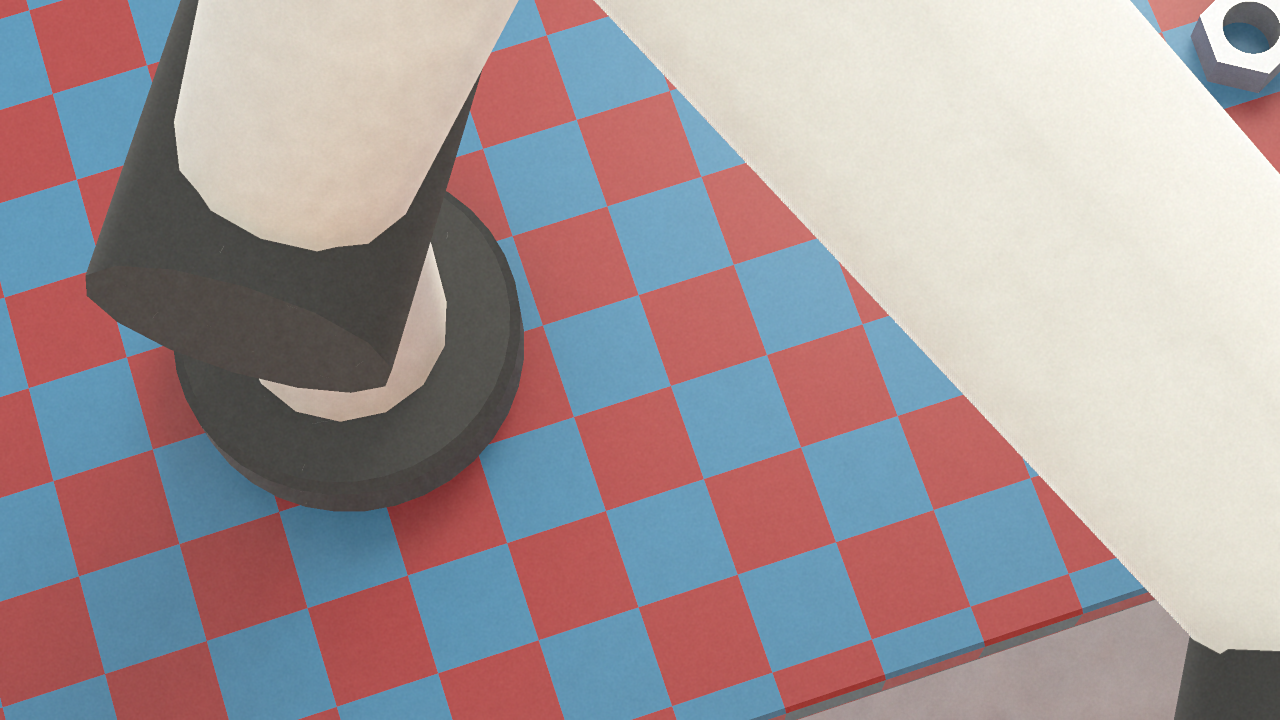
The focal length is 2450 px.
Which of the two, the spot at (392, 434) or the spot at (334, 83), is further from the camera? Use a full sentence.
Of the pair the spot at (392, 434) and the spot at (334, 83), the one farther out is the spot at (392, 434).
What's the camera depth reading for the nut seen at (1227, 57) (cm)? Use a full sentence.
The range from the camera to the nut seen at (1227, 57) is 103.6 centimeters.
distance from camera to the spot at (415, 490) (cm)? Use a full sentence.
The distance between the lens and the spot at (415, 490) is 98.7 centimeters.
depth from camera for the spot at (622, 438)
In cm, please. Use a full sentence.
The spot at (622, 438) lies at roughly 100.8 centimeters from the camera.
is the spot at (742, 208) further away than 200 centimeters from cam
Nope.
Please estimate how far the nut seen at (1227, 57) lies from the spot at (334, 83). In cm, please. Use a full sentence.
The real-world distance between the nut seen at (1227, 57) and the spot at (334, 83) is approximately 51.6 centimeters.
